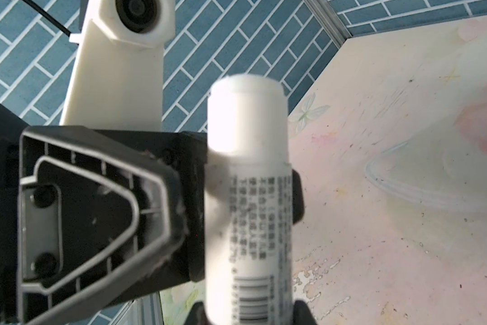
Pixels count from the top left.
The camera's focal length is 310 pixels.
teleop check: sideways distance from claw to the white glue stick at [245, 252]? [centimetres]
right 0.1 centimetres
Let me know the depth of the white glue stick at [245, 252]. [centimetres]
6.8 centimetres
